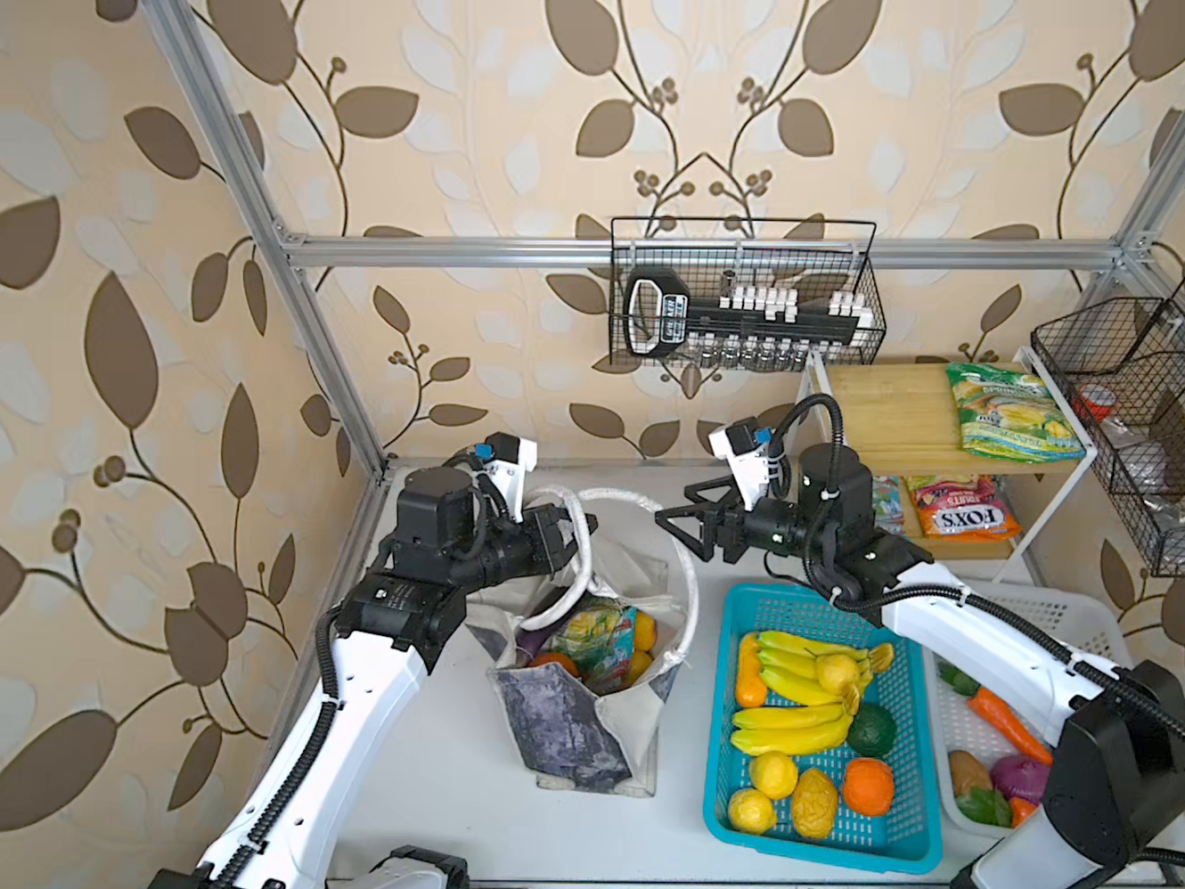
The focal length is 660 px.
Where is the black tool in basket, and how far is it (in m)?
(660, 316), 0.853 m
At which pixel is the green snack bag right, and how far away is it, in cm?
(1003, 412), 77.4 cm
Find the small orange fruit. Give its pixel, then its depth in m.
(752, 689), 0.898 m
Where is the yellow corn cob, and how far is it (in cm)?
(815, 799), 80.2 cm
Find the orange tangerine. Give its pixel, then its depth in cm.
(870, 786), 79.8 cm
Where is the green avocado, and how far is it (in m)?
(873, 729), 0.842 m
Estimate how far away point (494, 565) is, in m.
0.612
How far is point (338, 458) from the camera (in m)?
1.156
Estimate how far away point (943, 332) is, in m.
1.053
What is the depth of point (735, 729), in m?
0.871
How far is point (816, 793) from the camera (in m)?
0.805
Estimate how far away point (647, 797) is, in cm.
85.0
